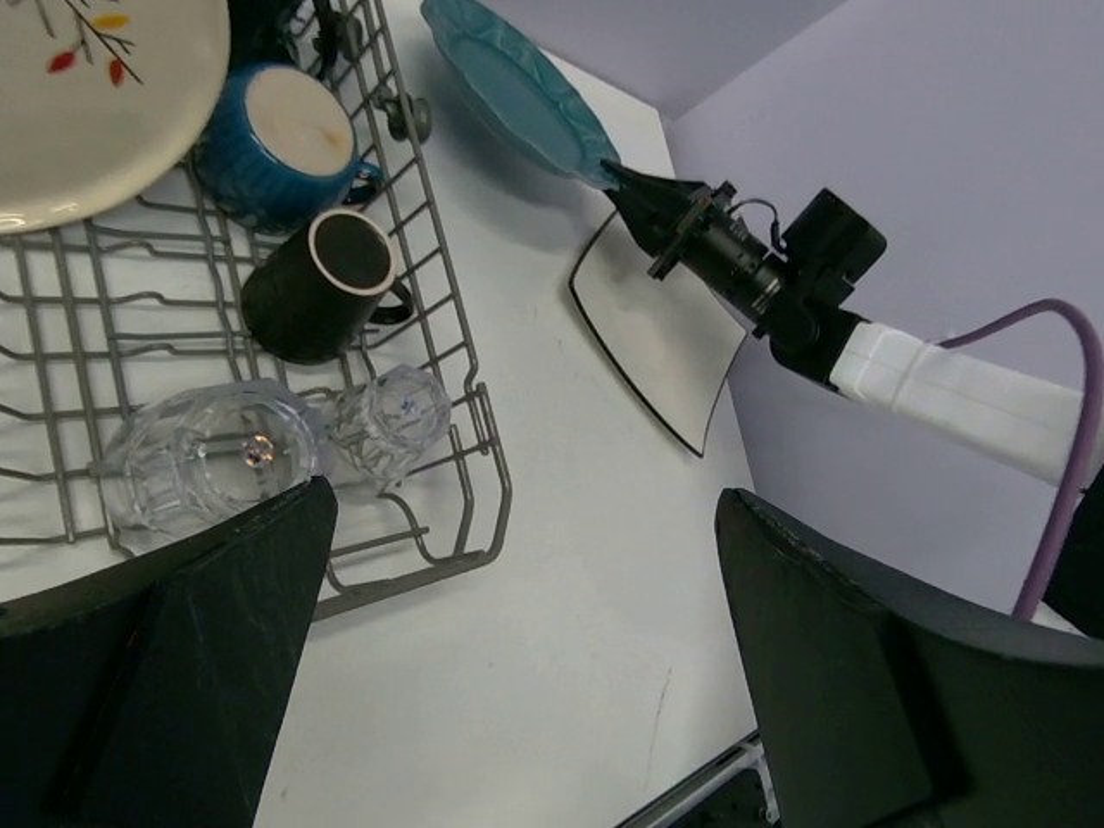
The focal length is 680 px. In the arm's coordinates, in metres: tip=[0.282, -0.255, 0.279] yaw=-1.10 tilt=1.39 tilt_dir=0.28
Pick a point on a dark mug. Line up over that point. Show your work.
Dark mug: at (316, 292)
Where the gripper would land: (152, 614)
Offset right in the image: about 0.018 m
Offset up in the image: about 0.155 m
Image right, in the arm's axes = (cos(yaw), sin(yaw)) = (cos(-1.10), sin(-1.10)) = (0.454, -0.891)
Image up, in the arm's axes = (-sin(yaw), cos(yaw)) = (0.891, 0.454)
Move = offset right * image right + offset up * image up = 0.018 * (0.454, -0.891) + 0.155 * (0.891, 0.454) = (0.146, 0.054) m
Target = tip + move = (0.282, -0.255) + (0.146, 0.054) = (0.428, -0.201) m
Length of the move = sqrt(0.146^2 + 0.054^2) = 0.156 m
Lined up before the move (within 0.02 m)? 0.156 >= 0.02, so no
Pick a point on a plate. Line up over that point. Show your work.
Plate: at (109, 81)
Where the gripper would land: (152, 614)
Offset right in the image: about -0.093 m
Offset up in the image: about 0.201 m
Image right, in the arm's axes = (cos(yaw), sin(yaw)) = (cos(-1.10), sin(-1.10)) = (0.454, -0.891)
Image up, in the arm's axes = (-sin(yaw), cos(yaw)) = (0.891, 0.454)
Move = offset right * image right + offset up * image up = -0.093 * (0.454, -0.891) + 0.201 * (0.891, 0.454) = (0.137, 0.174) m
Target = tip + move = (0.282, -0.255) + (0.137, 0.174) = (0.419, -0.081) m
Length of the move = sqrt(0.137^2 + 0.174^2) = 0.221 m
Lined up before the move (within 0.02 m)? 0.221 >= 0.02, so no
